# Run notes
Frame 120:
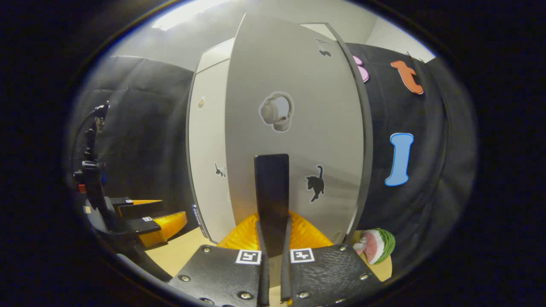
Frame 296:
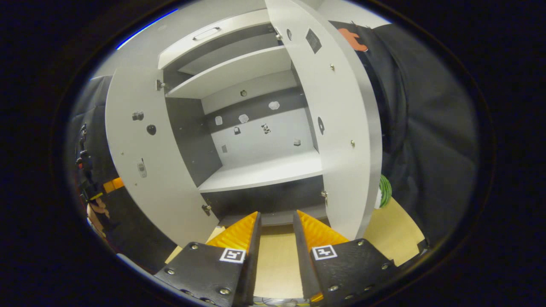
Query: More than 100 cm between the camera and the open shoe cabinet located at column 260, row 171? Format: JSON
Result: {"answer": false}
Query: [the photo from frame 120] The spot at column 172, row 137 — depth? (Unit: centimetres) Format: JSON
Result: {"answer_cm": 70.1}
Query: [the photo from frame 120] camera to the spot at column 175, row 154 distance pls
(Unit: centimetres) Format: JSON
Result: {"answer_cm": 72.0}
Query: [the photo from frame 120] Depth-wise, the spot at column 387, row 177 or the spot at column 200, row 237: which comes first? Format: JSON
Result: {"answer": "spot at column 387, row 177"}
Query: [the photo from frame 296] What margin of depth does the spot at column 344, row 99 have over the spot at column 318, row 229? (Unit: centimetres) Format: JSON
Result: {"answer_cm": 2.6}
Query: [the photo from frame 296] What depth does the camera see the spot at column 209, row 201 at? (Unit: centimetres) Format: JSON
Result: {"answer_cm": 53.0}
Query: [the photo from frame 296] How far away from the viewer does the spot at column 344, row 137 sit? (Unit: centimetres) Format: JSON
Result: {"answer_cm": 16.5}
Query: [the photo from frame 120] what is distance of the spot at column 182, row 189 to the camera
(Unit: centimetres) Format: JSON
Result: {"answer_cm": 73.6}
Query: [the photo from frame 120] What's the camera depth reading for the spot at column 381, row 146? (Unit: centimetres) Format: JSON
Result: {"answer_cm": 49.1}
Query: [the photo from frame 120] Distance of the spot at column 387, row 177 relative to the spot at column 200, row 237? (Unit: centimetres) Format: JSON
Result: {"answer_cm": 111.7}
